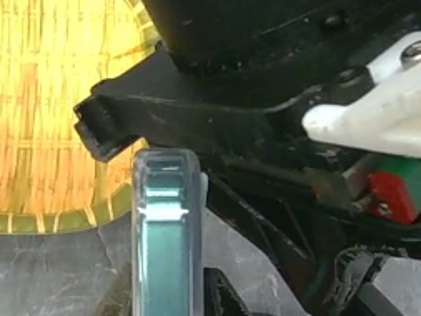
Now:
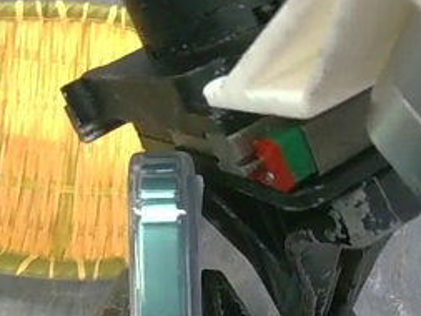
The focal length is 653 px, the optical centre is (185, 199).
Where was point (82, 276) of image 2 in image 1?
[42, 230]
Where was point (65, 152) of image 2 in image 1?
[22, 106]
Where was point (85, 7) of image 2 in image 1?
out of view
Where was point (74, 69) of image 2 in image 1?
[27, 20]
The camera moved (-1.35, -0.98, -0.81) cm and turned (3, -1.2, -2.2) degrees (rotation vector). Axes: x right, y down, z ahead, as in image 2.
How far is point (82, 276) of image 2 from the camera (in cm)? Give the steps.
In image 1: (42, 230)
Lens distortion: small
Without the rotation = (42, 230) rotated by (-3, 1.2, 2.2) degrees = (54, 259)
Shift in x = 54 - 82 = -28 px
Pixels from centre = 54 - 185 = -131 px
Depth = (focal length · move right - pixels from centre · move ahead) / shift = (653 · (-1.35) - (-131) · (-0.81)) / (-28) = (-881.55 - 106.11) / (-28) = -987.66 / (-28) = 35.3 cm
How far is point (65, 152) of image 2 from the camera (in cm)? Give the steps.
In image 1: (22, 106)
Lens distortion: small
Without the rotation = (22, 106) rotated by (-3, 1.2, 2.2) degrees = (40, 135)
Shift in x = 40 - 65 = -25 px
Pixels from centre = 40 - 185 = -145 px
Depth = (focal length · move right - pixels from centre · move ahead) / shift = (653 · (-1.35) - (-145) · (-0.81)) / (-25) = (-881.55 - 117.45) / (-25) = -999 / (-25) = 40.0 cm
